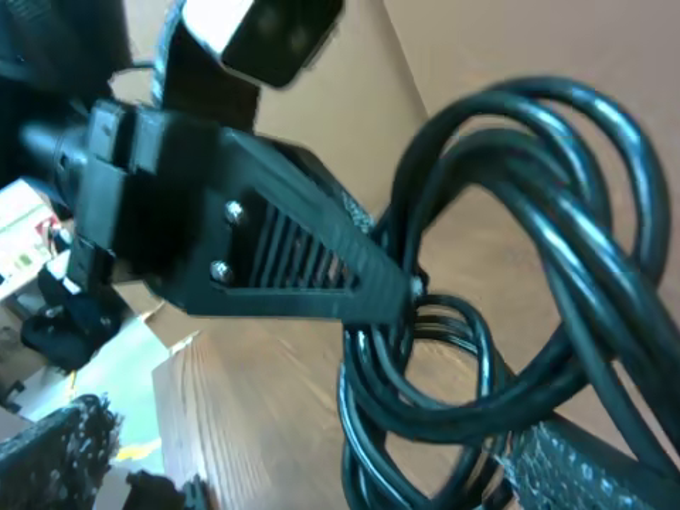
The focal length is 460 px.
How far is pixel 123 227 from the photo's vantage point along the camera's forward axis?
0.474 ft

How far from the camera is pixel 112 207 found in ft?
0.461

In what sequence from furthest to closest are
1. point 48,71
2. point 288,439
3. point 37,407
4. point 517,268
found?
point 37,407 → point 517,268 → point 288,439 → point 48,71

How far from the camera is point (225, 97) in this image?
0.189 meters

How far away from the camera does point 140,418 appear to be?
8.014ft

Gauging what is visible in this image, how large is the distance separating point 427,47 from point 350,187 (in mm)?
338

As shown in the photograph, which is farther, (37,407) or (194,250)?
(37,407)

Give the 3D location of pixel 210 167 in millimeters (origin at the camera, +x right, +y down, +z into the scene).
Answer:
(-43, -29, 149)

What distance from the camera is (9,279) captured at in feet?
10.973

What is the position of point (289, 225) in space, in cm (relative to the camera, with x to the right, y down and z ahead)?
(-1.7, -1.0, 15.0)

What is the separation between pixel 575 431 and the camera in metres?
0.079

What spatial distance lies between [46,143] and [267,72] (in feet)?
0.348

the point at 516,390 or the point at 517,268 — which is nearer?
the point at 516,390

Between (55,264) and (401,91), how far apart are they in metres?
1.097

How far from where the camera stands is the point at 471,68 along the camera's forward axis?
0.836 meters

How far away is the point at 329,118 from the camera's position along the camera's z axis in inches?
39.95

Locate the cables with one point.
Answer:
(536, 269)

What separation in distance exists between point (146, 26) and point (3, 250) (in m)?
3.338
